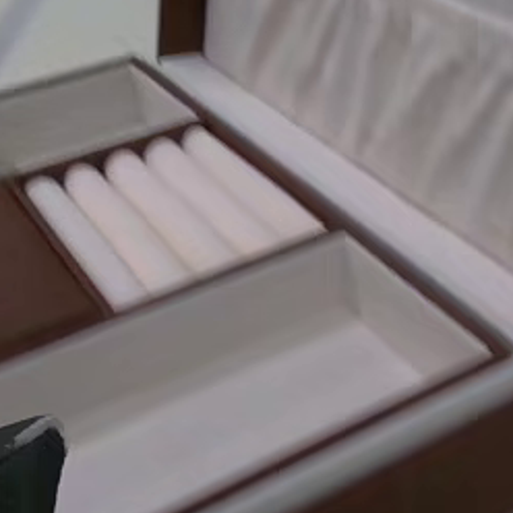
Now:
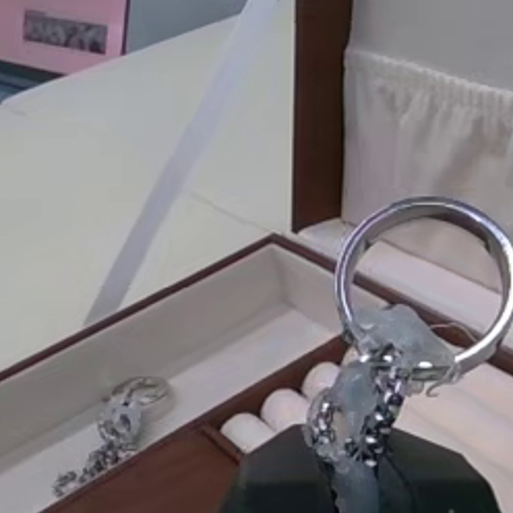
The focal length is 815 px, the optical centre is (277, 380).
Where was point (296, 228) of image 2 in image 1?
[159, 55]
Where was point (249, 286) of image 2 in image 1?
[101, 97]
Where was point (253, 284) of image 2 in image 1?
[105, 96]
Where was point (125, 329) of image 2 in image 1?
out of view
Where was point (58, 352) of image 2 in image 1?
out of view
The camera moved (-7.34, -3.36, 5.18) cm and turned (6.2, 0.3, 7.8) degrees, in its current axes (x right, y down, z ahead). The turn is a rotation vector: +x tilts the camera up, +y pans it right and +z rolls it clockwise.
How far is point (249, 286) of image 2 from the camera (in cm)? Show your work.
In image 1: (101, 97)
Lens distortion: small
With the camera's turn undone = (101, 97) rotated by (-6.2, -0.3, -7.8) degrees = (72, 218)
Shift in x = 72 - 249 = -177 px
Pixels from centre = 72 - 277 = -205 px
Depth = (focal length * move right - pixels from centre * move ahead) / shift = (815 * (-7.34) - (-205) * 5.18) / (-177) = (-5982.1 - (-1061.9)) / (-177) = -4920.2 / (-177) = 27.8 cm
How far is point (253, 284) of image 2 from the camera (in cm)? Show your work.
In image 1: (105, 96)
Lens distortion: small
With the camera's turn undone = (105, 96) rotated by (-6.2, -0.3, -7.8) degrees = (76, 216)
Shift in x = 76 - 253 = -177 px
Pixels from centre = 76 - 277 = -201 px
Depth = (focal length * move right - pixels from centre * move ahead) / shift = (815 * (-7.34) - (-201) * 5.18) / (-177) = (-5982.1 - (-1041.18)) / (-177) = -4940.92 / (-177) = 27.9 cm
